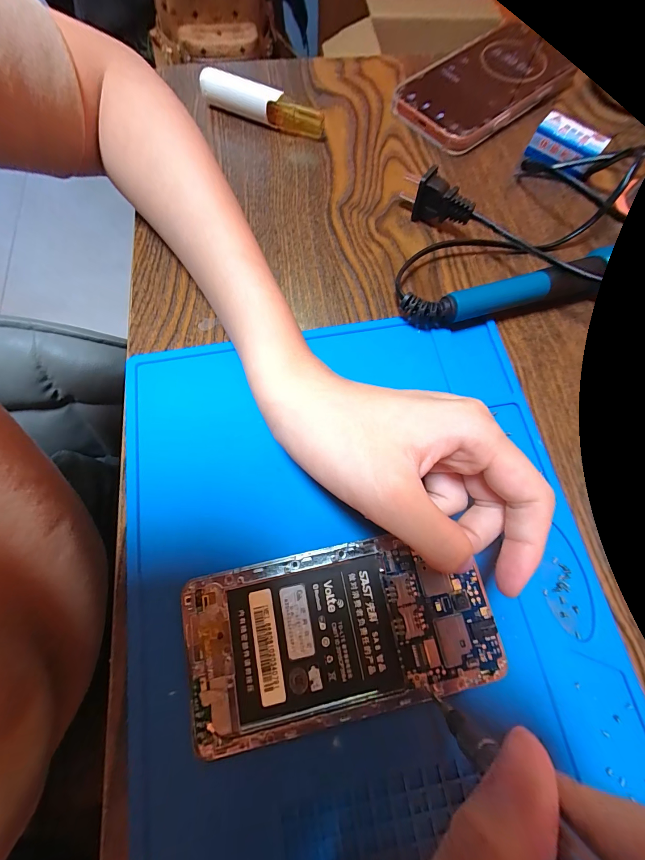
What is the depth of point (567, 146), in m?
0.225
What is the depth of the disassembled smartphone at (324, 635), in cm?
14.6
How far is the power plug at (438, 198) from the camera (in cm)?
21.6
